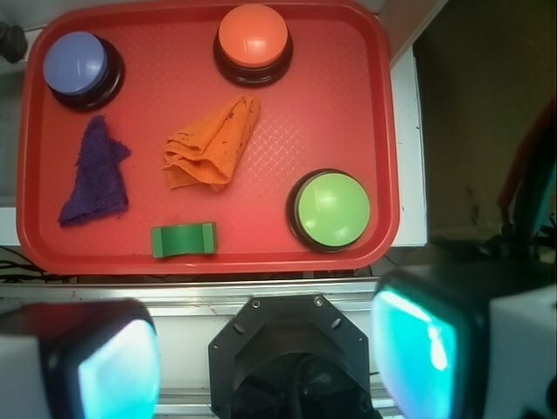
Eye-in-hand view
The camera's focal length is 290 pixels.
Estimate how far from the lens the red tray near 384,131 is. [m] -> The depth is 0.306 m.
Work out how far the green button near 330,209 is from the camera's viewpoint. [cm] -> Depth: 27.3 cm.
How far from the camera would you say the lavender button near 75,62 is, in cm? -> Roughly 28.8 cm.
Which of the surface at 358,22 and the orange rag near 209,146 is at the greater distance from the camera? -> The surface at 358,22, it's more distant.
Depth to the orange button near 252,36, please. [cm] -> 28.2 cm, roughly.
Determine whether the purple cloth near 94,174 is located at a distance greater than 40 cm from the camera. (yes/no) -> no
